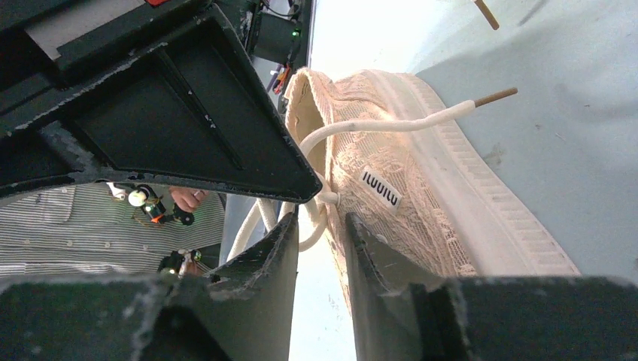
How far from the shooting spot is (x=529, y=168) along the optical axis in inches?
5.64

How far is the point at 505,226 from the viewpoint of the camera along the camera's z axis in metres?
0.126

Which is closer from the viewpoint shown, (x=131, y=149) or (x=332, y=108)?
(x=131, y=149)

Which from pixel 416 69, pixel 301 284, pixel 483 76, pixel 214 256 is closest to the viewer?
pixel 483 76

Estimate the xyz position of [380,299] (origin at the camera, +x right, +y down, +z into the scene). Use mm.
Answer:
(12, 25, 68)

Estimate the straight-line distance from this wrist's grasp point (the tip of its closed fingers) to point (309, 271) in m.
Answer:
0.210

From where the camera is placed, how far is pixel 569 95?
132mm

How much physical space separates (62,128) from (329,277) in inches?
9.77

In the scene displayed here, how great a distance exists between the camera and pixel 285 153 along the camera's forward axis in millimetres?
132

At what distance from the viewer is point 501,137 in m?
0.159

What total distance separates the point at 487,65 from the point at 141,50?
16.3 cm

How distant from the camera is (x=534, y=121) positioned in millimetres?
144

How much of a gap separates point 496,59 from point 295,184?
125mm

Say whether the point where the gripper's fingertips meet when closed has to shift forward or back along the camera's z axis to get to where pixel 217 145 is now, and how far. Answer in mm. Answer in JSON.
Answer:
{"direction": "back", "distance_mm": 30}

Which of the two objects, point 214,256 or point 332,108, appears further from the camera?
point 214,256

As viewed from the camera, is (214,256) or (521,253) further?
(214,256)

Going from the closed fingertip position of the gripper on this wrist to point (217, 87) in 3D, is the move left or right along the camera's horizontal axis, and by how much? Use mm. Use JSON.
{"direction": "left", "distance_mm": 37}

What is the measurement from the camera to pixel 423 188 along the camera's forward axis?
0.135 m

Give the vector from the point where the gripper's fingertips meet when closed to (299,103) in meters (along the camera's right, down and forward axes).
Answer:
(-0.013, -0.067, 0.056)

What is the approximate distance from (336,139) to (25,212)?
102.7cm

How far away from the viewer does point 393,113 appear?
169mm

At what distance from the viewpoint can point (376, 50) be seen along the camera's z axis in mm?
282

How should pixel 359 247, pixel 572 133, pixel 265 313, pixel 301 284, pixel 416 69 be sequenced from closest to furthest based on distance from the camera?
pixel 265 313
pixel 359 247
pixel 572 133
pixel 416 69
pixel 301 284

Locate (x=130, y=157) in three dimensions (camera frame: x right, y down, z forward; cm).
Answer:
(-6.3, -0.8, 10.6)

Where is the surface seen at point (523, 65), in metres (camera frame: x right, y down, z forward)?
(0.096, -0.055, 0.153)

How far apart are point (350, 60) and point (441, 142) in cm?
19.8

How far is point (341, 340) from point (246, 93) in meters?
0.224
